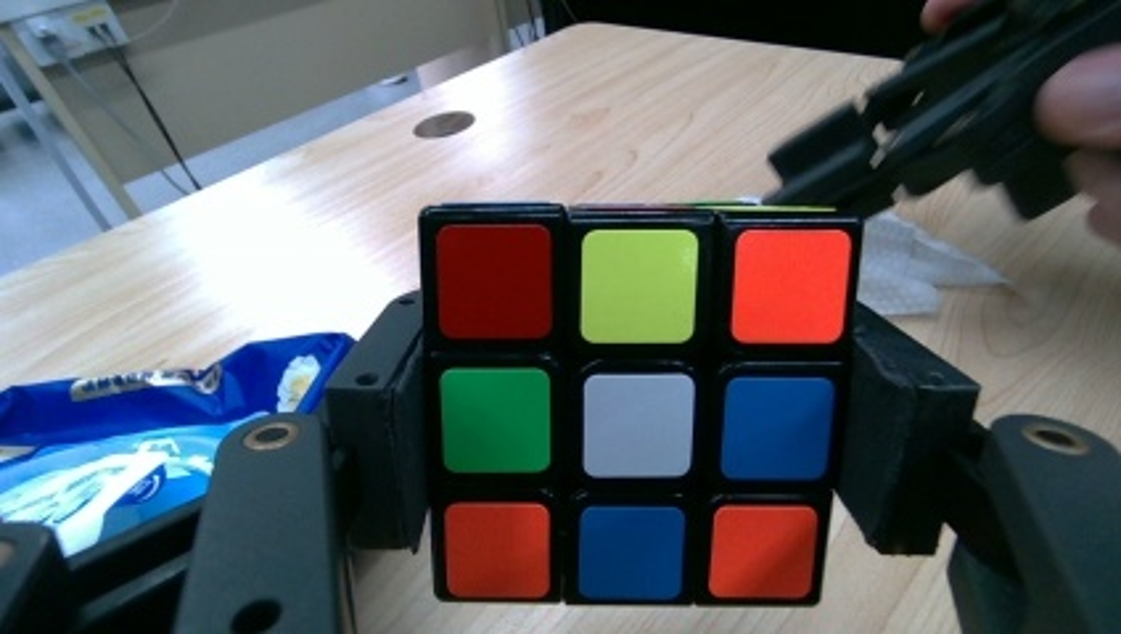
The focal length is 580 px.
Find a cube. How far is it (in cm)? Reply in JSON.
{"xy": [638, 402], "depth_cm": 8.1}
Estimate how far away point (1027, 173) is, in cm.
18.8
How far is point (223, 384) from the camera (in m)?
0.217
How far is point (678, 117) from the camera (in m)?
0.404
